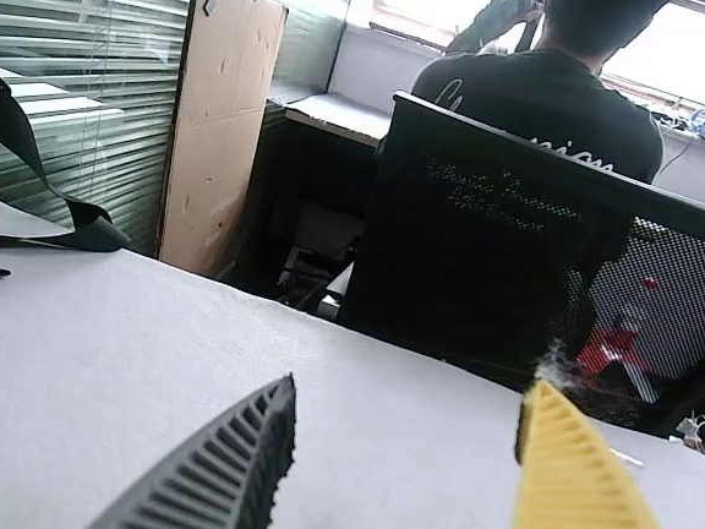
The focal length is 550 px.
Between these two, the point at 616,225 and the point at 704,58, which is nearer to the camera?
the point at 616,225

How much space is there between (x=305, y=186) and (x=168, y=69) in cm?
99.2

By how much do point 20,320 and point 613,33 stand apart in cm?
85.8

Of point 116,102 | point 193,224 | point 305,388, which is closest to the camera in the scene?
point 305,388

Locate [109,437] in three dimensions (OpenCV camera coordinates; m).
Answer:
(-0.146, 0.104, 0.327)

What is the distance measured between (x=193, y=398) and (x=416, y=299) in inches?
13.88

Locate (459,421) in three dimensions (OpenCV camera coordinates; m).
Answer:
(0.086, 0.127, 0.444)

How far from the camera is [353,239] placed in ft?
6.430

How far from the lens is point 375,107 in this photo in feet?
6.759

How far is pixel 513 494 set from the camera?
15.25 inches

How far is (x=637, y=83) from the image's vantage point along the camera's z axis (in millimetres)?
2112

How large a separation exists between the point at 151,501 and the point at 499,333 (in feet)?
1.984

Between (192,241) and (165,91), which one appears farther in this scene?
(192,241)

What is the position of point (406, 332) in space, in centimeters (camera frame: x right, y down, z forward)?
(6.8, 8.5, 69.3)

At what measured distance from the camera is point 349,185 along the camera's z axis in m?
1.895

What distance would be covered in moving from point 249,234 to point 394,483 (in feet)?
4.401

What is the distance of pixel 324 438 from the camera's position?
1.247ft

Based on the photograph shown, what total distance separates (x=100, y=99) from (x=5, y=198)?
209mm

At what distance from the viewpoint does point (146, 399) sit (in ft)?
1.190

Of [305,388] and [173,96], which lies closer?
[305,388]

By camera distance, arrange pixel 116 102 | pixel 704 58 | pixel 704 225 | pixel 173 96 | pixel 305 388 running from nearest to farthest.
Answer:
1. pixel 305 388
2. pixel 704 225
3. pixel 116 102
4. pixel 173 96
5. pixel 704 58

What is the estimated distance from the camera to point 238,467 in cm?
9.3

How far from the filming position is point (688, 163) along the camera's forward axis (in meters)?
1.974
